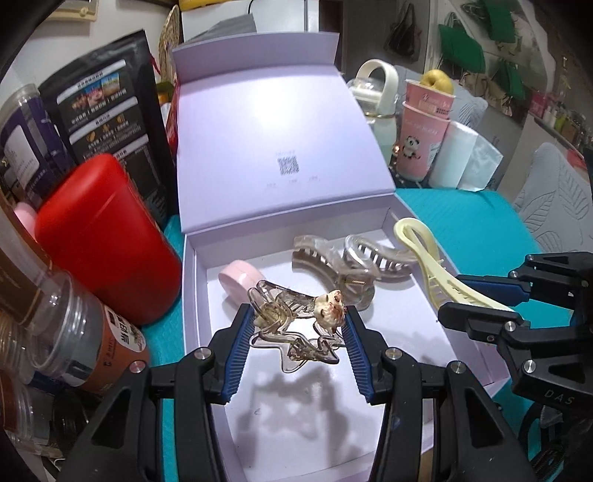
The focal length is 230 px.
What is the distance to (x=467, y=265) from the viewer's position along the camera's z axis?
9.16 inches

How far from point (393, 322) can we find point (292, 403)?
11.7cm

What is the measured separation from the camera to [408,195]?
307 mm

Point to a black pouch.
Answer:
(108, 99)

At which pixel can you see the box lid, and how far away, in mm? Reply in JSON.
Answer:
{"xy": [274, 122], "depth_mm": 221}

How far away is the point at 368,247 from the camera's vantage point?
0.674 feet

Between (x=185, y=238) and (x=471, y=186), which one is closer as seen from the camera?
(x=185, y=238)

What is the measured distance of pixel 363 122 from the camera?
237 millimetres

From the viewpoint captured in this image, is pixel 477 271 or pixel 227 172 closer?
pixel 227 172

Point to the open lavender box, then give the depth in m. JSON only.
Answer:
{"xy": [191, 293], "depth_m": 0.171}

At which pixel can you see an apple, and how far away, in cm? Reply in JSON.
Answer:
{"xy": [437, 81], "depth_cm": 21.6}

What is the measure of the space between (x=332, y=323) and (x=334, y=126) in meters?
0.22

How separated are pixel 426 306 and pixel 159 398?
9.24 inches

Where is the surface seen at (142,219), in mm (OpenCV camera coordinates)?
(-129, -27, 160)

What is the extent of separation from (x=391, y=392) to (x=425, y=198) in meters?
0.33

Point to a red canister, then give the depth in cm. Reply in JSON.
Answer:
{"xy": [104, 237], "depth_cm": 12.2}

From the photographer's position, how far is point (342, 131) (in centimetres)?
23.0

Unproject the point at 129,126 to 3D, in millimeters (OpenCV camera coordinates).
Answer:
(-179, -134, 169)

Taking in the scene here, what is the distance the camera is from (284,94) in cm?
23.0

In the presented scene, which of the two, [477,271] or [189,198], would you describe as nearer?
[189,198]

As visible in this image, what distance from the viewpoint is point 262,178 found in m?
0.21

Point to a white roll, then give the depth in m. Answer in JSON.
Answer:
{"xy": [460, 155], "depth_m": 0.288}

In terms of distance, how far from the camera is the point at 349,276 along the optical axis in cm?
19.1
